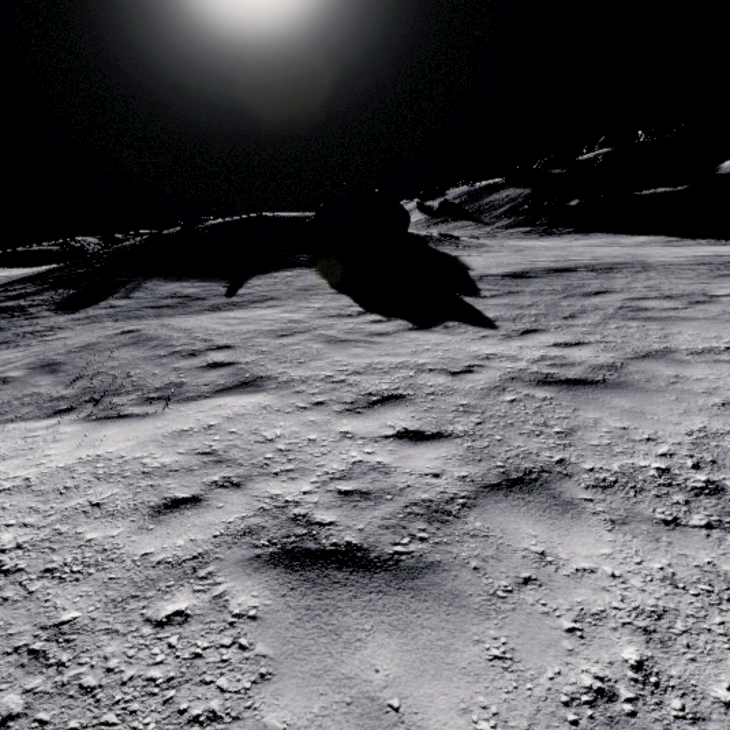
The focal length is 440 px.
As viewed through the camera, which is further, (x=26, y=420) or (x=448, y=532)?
(x=26, y=420)

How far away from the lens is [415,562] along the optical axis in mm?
2833

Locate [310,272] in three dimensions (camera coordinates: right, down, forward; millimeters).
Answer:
(-2266, -3830, 17783)

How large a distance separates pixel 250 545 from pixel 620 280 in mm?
12956

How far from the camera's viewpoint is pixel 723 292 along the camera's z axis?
998 centimetres

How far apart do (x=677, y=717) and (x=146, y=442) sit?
14.6 feet

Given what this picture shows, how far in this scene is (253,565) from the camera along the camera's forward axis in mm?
2796

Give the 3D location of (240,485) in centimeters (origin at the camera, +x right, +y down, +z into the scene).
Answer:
(-106, 102, 369)

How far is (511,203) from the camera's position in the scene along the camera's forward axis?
66.8 m

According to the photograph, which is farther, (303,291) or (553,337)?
(303,291)

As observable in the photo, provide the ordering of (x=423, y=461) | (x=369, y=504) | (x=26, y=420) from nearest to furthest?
(x=369, y=504) → (x=423, y=461) → (x=26, y=420)

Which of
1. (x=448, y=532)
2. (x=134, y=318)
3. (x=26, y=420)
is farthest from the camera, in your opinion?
(x=134, y=318)

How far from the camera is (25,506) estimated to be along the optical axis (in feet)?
11.2

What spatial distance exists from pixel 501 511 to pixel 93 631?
270 cm

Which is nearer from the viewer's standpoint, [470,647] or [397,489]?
[470,647]

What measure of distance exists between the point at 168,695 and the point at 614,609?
2335 millimetres

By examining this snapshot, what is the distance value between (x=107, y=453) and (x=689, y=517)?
16.3 ft

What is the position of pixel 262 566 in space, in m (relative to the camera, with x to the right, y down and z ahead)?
(-0.66, 1.28, 2.79)

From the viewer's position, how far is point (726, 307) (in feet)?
28.7

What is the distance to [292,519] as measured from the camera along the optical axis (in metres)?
3.24

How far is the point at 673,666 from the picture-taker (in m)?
2.17

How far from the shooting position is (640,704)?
6.58 feet

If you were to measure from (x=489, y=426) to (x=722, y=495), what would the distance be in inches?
74.9
